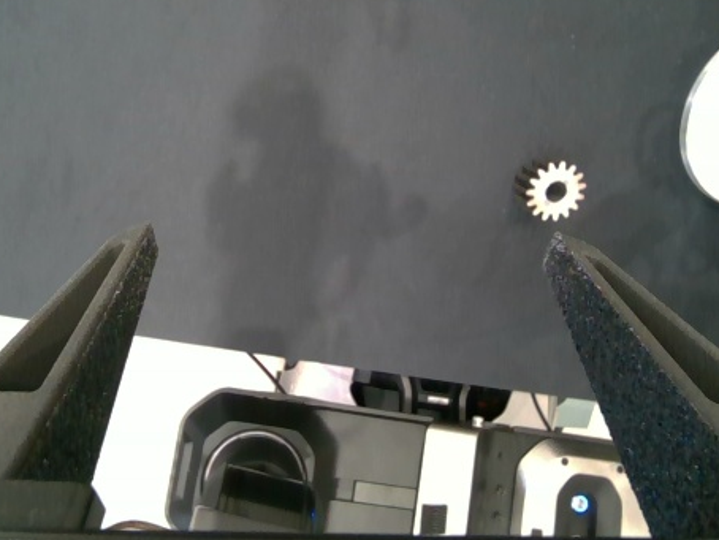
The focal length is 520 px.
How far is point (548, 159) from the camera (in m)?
0.37
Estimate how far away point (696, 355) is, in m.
0.09
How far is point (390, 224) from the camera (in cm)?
38.9
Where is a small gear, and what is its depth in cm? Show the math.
Location: (550, 184)
Endpoints: (517, 191), (582, 191)
Size in the image = 582 - 517 = 65 px
Physical size: about 4.5 cm
Distance = focal length * physical size / size in the image = 520 * 4.5 / 65 = 36.0 cm
